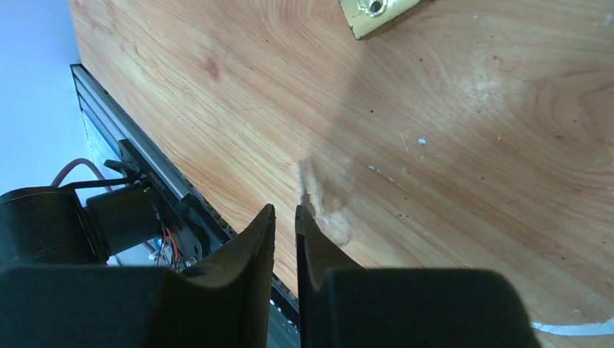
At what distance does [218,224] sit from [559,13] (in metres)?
0.252

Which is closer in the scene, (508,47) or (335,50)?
(508,47)

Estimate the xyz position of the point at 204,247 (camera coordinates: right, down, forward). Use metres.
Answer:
(-0.093, 0.066, 0.289)

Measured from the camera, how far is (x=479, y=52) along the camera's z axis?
94 millimetres

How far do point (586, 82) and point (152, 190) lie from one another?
341 mm

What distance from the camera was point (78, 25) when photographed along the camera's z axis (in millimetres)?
390

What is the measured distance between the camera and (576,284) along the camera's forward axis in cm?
9.5

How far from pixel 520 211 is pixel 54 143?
0.653 m

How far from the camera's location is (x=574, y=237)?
92 millimetres

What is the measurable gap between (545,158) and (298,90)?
101mm

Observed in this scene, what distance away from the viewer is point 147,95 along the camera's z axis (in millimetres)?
295

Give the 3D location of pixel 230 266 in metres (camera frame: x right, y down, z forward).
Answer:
(-0.019, 0.022, 0.078)

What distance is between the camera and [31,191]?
27.2 cm

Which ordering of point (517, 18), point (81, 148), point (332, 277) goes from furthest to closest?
point (81, 148) > point (517, 18) > point (332, 277)

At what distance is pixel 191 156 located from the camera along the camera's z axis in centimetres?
26.5

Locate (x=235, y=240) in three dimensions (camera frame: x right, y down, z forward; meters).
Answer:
(-0.022, 0.021, 0.100)

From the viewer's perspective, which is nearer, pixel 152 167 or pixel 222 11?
pixel 222 11

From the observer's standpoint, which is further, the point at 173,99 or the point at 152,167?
the point at 152,167

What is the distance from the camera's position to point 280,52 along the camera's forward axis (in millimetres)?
153

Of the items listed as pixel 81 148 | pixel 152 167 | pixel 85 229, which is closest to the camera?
pixel 85 229

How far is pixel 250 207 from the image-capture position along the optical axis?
221mm

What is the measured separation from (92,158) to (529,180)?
0.672m

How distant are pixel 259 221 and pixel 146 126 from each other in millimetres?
258
